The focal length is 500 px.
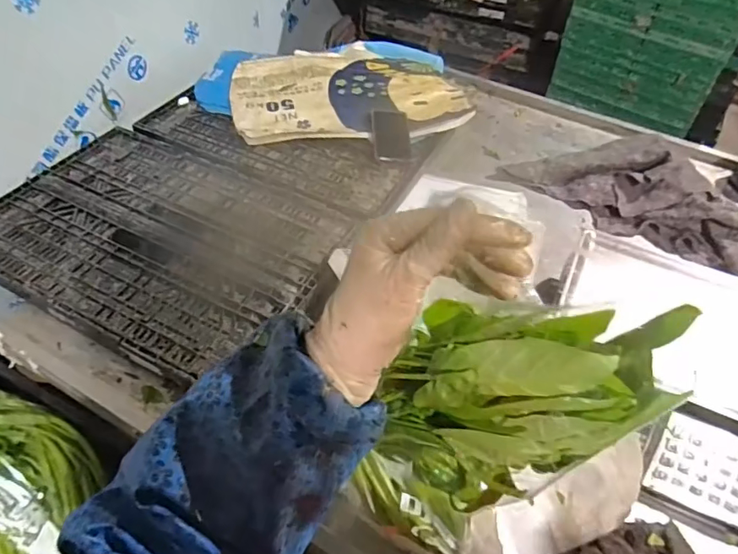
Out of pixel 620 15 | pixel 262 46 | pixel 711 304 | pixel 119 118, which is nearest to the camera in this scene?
pixel 711 304

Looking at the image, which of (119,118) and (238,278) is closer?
(238,278)

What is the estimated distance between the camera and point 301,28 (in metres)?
1.782

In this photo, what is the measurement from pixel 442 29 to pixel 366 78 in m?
0.702

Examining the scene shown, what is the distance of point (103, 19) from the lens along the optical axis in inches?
40.20

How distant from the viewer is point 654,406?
1.017 feet

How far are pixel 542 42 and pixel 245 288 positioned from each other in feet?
5.898

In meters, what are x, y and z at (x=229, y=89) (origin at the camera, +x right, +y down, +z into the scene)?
(-0.336, -0.450, 1.197)

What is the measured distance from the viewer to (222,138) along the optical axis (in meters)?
1.076

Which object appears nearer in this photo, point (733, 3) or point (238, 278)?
point (238, 278)

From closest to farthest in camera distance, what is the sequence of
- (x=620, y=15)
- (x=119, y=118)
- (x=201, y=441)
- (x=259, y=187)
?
(x=201, y=441), (x=259, y=187), (x=119, y=118), (x=620, y=15)

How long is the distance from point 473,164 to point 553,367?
88.7 cm

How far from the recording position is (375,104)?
3.753ft

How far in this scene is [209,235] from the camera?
0.870m

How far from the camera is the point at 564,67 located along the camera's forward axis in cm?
147.3

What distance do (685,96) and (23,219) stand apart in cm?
156.4

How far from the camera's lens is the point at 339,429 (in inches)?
10.71

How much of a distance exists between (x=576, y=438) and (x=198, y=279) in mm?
645

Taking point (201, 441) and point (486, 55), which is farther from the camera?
point (486, 55)

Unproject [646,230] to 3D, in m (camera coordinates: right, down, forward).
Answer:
(0.558, -0.094, 1.001)

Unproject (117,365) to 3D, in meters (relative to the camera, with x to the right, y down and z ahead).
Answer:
(-0.368, 0.129, 0.729)

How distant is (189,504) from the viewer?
0.273 m

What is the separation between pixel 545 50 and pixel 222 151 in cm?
157.2
